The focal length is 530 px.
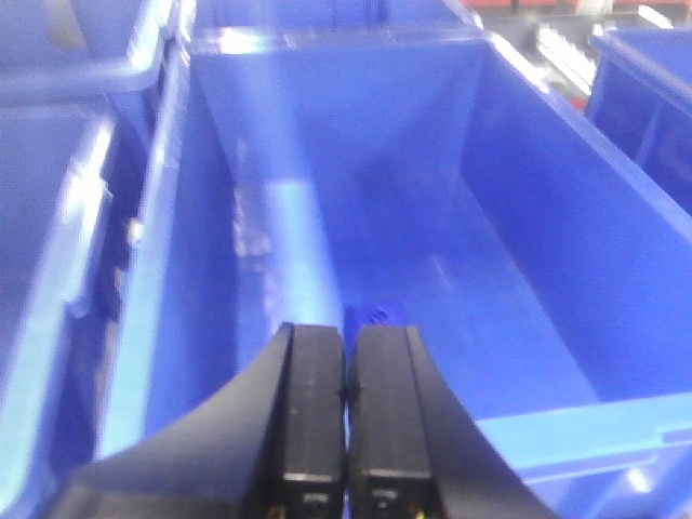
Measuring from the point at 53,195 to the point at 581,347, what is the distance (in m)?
0.482

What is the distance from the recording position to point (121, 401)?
24.0 cm

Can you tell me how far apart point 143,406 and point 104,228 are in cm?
15.7

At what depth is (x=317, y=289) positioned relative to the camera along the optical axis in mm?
529

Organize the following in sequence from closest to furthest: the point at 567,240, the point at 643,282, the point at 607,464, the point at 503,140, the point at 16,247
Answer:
1. the point at 607,464
2. the point at 643,282
3. the point at 567,240
4. the point at 16,247
5. the point at 503,140

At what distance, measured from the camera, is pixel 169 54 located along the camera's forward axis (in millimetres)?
551

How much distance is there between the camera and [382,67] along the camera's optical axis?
59.5 centimetres

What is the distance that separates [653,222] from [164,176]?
0.337 m

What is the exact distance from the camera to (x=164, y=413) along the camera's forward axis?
26.7cm

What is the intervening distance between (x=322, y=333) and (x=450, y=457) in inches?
1.93

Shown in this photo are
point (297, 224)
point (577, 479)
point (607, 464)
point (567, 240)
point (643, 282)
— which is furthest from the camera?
point (297, 224)

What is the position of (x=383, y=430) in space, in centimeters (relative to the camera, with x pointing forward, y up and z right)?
(8.3, -3.0, 0.8)

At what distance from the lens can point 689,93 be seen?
1.633 ft

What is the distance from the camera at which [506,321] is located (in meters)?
0.496

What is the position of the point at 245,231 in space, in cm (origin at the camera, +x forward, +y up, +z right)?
(59.7, 0.5, -9.8)

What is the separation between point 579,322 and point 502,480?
42.5cm

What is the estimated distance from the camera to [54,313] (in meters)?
0.283

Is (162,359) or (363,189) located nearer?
(162,359)

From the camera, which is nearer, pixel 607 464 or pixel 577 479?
pixel 607 464

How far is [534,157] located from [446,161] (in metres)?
0.181

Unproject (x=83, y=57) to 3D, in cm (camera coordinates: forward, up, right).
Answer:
(72.8, 24.3, -33.9)

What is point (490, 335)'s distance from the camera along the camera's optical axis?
484 mm

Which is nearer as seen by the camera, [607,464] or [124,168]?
[607,464]
